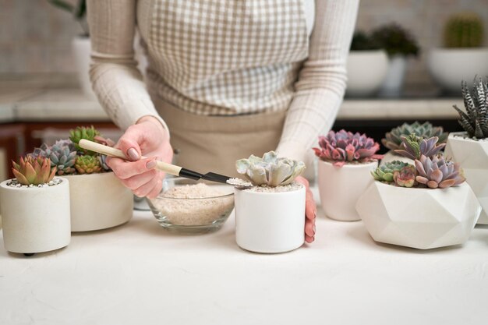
How far from the camera would you say the cylindrical white pot seen at 270,220 is? No need to be exact.
=> 1.2 meters
Tell me how far it is between the geometric faceted white pot seen at 419,214 and the succulent plant seen at 270,169. No need to be exact.
=> 0.2 meters
Let me know the depth of the succulent plant seen at 270,169. No need to be exact.
=> 1.2 meters
Please give distance of the surface at 185,204 from the surface at 291,77. No need to be exact.
=> 0.5 meters
Work out how far the glass bowl is from the camera's viewpoint. No need to be exact.
=> 1.3 meters
The geometric faceted white pot seen at 419,214 is how far from the camera? No need to be exact.
=> 1.2 meters
Can you tell if the surface at 291,77 is closer to the camera than the surface at 75,243? Yes or no?
=> no
